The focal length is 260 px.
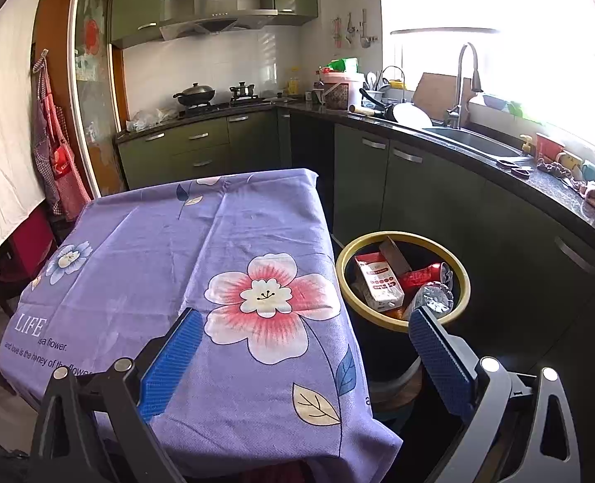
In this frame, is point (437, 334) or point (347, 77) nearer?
point (437, 334)

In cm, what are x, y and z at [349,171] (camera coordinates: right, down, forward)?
(24.1, -32.6, 114.0)

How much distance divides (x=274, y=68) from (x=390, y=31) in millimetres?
1222

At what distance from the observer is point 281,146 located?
192.5cm

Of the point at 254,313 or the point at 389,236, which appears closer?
the point at 254,313

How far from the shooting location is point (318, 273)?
32.9cm

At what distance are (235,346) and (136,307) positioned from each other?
0.520ft

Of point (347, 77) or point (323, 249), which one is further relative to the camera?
point (347, 77)

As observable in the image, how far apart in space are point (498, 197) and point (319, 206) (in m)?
0.46

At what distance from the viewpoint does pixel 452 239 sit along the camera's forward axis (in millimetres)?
677

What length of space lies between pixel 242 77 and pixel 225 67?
0.19 metres

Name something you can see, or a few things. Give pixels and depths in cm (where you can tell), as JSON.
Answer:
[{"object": "clear bottle", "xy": [431, 295]}, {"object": "red-and-white carton", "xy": [378, 285], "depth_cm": 39.0}, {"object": "yellow-rimmed trash bin", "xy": [463, 300], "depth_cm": 32.2}, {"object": "crushed red can", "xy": [425, 276], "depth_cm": 38.5}]

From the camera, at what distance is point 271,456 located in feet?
0.49

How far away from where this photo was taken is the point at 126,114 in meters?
1.69

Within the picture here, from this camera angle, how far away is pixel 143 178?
1.66 metres

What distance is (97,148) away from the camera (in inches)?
44.51

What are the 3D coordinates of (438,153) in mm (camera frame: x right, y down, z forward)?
(408, -255, 631)

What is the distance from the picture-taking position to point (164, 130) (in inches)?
61.28
